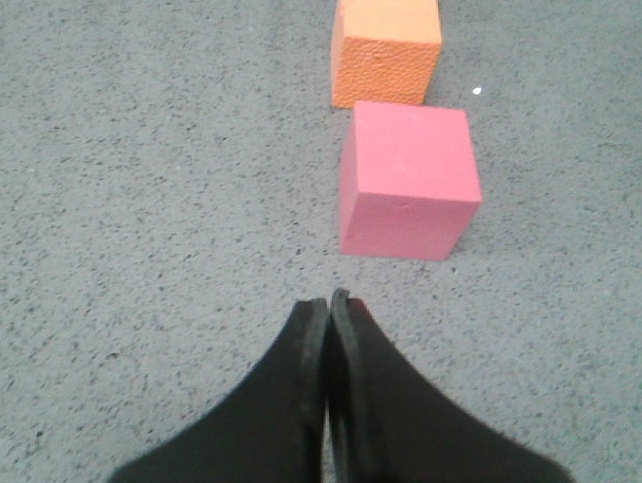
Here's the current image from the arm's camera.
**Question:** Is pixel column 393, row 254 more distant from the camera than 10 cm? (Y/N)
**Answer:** Y

